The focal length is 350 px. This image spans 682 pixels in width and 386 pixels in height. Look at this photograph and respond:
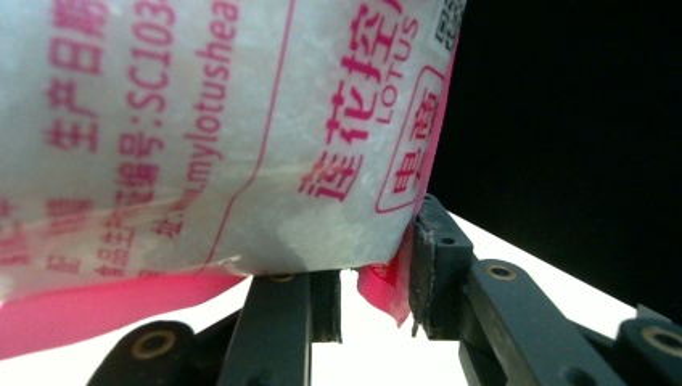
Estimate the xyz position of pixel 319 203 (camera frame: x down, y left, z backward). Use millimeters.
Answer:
(2, 4, -65)

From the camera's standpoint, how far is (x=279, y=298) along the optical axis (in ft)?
0.215

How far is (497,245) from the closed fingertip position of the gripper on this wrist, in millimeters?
232

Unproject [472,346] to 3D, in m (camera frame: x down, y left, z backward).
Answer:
(0.032, -0.028, -0.073)

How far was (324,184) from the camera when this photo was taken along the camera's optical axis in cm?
6.2

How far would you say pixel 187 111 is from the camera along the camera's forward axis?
4.7 centimetres

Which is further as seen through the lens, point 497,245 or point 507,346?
point 497,245

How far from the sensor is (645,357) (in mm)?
53

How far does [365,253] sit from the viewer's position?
0.077 m

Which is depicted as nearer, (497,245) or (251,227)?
(251,227)

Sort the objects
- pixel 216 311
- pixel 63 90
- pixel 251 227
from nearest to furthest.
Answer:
pixel 63 90 < pixel 251 227 < pixel 216 311

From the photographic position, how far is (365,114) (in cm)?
6.0

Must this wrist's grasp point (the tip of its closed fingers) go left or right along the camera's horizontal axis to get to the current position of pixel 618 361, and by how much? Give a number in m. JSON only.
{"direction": "right", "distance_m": 0.037}

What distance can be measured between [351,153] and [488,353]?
0.049 m

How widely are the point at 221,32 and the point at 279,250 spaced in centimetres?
3.9

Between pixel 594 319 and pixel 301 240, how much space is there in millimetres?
272

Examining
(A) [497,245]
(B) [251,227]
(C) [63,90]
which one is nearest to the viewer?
(C) [63,90]

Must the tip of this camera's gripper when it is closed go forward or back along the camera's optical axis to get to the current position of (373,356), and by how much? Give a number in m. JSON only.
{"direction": "forward", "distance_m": 0.071}

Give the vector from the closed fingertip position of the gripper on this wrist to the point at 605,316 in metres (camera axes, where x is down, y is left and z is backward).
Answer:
(0.082, -0.182, -0.137)

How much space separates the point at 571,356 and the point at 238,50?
0.211 feet

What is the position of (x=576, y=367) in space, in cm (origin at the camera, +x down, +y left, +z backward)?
(2.5, -3.4, -4.9)

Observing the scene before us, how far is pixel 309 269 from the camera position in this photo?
73mm

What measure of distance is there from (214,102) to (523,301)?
0.203ft

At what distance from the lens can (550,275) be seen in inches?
11.05

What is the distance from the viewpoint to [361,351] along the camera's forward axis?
0.185m

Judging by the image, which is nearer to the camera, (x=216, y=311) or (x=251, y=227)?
(x=251, y=227)
